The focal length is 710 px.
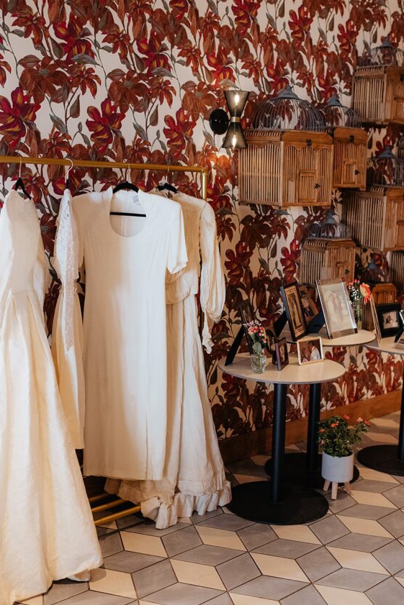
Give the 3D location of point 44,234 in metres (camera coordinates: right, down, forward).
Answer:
(-0.71, -0.31, 3.18)

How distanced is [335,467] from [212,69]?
7.14ft

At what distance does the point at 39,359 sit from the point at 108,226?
707 millimetres

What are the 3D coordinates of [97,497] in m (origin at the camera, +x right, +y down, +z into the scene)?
(-0.51, 0.95, 3.48)

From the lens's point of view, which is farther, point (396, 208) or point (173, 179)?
point (396, 208)

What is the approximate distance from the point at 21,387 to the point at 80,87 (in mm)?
1414

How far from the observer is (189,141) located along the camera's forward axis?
3.67 metres

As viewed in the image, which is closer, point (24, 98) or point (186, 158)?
point (24, 98)

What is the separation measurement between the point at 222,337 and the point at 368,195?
51.2 inches

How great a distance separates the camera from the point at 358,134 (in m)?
4.14

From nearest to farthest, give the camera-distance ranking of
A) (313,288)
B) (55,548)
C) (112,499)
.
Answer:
(55,548), (112,499), (313,288)

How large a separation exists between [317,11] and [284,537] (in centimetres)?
296

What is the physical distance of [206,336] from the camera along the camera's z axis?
11.2ft

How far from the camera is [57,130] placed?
318 cm

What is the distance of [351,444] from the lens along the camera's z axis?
146 inches

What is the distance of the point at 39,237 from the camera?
286 cm

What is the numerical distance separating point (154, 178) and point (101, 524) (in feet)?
5.56

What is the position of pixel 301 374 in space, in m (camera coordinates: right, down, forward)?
(0.48, 0.35, 3.45)

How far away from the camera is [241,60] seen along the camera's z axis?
3.82 metres

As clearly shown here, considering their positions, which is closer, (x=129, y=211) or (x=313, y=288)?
(x=129, y=211)

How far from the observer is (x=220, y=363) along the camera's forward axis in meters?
3.76

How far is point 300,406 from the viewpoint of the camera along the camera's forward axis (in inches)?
176

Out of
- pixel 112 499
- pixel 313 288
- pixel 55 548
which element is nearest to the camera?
pixel 55 548
